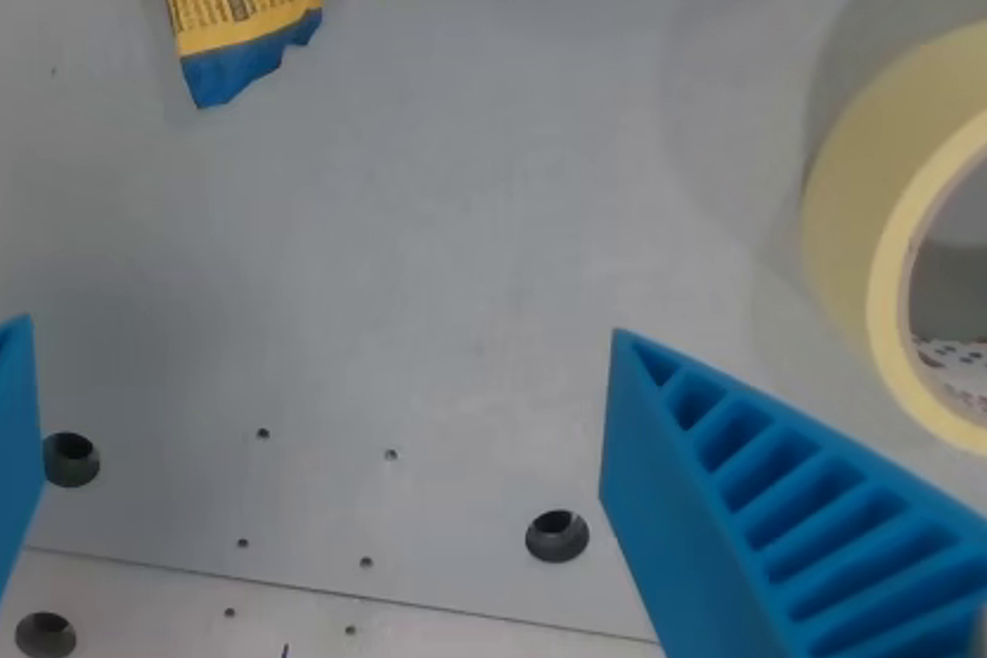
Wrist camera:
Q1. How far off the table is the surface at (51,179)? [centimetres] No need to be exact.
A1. 0 centimeters

